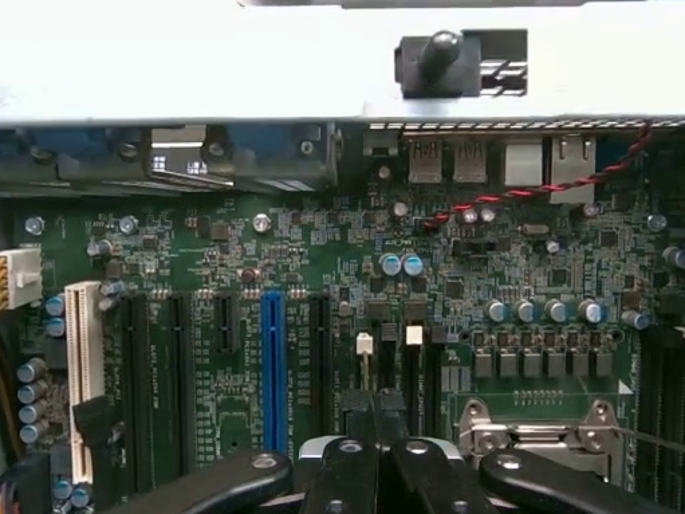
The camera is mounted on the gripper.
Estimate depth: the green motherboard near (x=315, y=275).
234 millimeters
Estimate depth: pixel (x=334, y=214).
231 millimeters
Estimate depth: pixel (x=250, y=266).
234 millimeters
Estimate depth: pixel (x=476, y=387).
237 millimeters
